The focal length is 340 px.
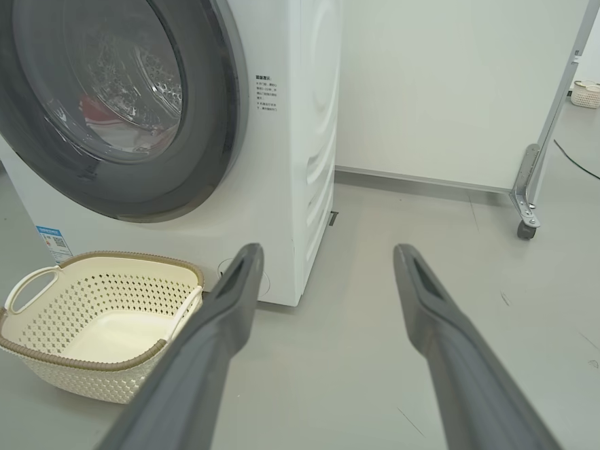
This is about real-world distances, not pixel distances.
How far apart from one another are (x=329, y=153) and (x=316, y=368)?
0.44 m

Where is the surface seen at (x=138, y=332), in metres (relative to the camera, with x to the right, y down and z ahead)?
(-0.289, 0.191, 0.611)

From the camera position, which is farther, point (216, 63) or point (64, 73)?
point (64, 73)

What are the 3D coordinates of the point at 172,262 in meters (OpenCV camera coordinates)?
(-0.216, 0.064, 0.578)

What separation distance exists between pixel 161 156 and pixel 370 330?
46.2 centimetres

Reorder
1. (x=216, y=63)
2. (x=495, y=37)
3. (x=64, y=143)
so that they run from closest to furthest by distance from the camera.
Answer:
(x=216, y=63) → (x=64, y=143) → (x=495, y=37)

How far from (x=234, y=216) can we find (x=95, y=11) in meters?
0.35

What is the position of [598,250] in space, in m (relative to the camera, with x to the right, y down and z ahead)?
(0.764, 0.066, 0.816)

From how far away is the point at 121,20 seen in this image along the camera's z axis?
480mm

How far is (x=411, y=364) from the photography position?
559 millimetres

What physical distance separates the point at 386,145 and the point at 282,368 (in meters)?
0.69

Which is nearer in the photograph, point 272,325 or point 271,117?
point 271,117

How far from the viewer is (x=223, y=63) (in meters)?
0.38

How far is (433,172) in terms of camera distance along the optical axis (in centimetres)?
98.8

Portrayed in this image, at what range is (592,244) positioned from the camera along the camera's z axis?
83.5 cm

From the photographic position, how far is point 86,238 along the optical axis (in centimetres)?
65.5

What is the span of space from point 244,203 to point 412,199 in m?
0.66

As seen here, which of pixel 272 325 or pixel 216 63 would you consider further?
pixel 272 325

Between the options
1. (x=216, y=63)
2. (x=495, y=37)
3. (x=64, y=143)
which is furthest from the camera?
(x=495, y=37)

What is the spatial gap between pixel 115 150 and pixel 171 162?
4.99 inches

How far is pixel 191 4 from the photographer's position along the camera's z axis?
1.178ft

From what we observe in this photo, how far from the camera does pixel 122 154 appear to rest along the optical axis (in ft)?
1.77

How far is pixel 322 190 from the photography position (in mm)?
727
